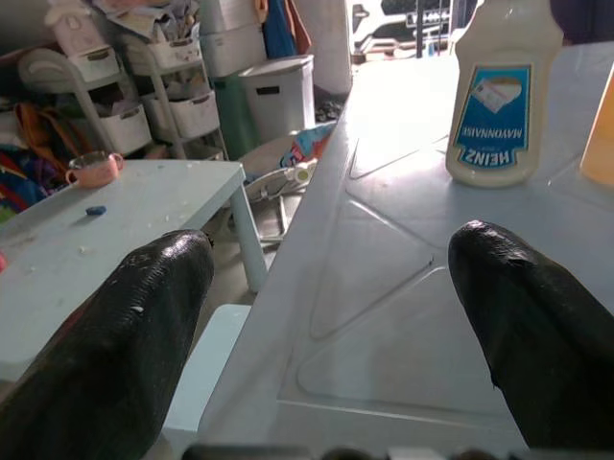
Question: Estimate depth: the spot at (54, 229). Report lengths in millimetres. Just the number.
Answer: 918

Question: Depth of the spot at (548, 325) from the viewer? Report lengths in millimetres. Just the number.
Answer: 64

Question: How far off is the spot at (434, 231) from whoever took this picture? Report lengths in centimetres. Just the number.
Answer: 24.4

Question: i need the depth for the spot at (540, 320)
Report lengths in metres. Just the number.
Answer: 0.066

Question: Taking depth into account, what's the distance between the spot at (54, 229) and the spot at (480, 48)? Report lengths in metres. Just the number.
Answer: 0.983

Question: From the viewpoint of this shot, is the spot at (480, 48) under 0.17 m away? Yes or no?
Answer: no

